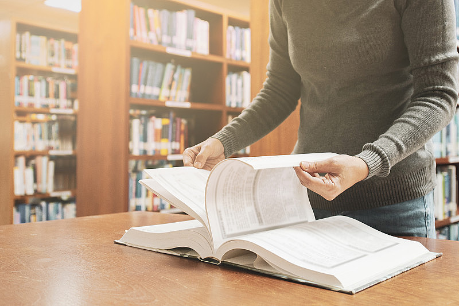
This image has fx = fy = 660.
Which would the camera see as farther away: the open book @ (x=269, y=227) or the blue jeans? the blue jeans
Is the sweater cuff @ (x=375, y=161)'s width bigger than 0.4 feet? no
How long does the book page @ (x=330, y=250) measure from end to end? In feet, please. roughly 1.2 feet
